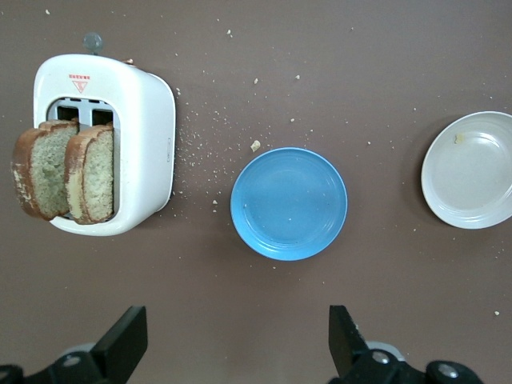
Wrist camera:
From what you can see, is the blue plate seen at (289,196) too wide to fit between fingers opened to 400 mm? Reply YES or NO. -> NO.
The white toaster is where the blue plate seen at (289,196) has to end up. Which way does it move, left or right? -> Left.
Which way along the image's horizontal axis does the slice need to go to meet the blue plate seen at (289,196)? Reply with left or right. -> Right.
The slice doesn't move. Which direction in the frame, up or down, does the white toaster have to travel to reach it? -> Down.
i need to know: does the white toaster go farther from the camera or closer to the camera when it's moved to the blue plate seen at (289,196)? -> Farther.
